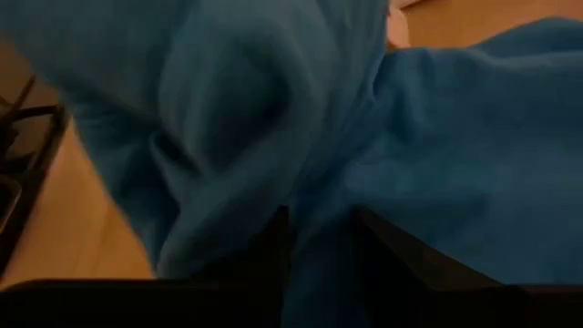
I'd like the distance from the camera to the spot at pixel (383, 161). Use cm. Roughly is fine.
11 centimeters
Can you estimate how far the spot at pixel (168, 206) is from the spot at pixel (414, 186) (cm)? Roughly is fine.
8 centimeters
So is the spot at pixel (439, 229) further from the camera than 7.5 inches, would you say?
no
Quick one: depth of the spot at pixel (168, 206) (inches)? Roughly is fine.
4 inches
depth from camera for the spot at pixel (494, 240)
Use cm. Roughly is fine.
9 centimeters
